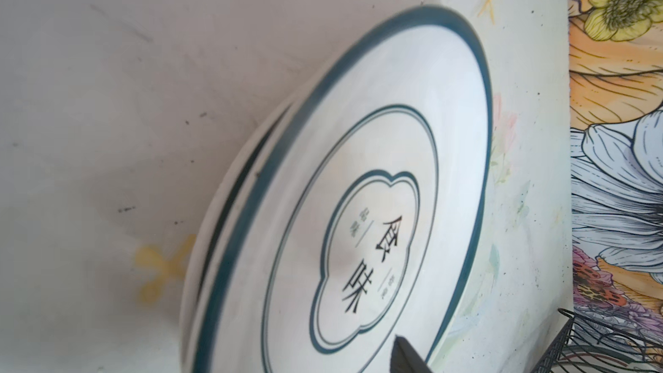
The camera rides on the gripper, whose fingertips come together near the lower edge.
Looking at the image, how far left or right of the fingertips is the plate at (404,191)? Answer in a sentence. The left/right displacement of the plate at (404,191) relative to the tool tip is 4.7 cm right.
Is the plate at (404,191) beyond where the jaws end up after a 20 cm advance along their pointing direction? no
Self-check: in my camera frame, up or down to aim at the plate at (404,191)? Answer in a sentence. In this camera frame, the fingers aim at the plate at (404,191) once they move up.
